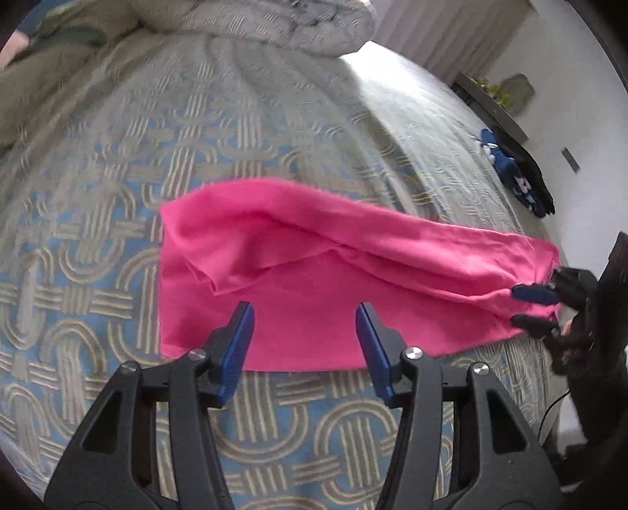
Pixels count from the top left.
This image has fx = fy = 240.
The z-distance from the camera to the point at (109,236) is 13 cm.
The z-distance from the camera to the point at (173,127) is 19 cm.
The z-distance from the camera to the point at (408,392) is 6 cm.
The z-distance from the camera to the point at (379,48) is 93 cm.
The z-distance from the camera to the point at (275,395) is 12 cm.
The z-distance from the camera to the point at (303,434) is 11 cm.
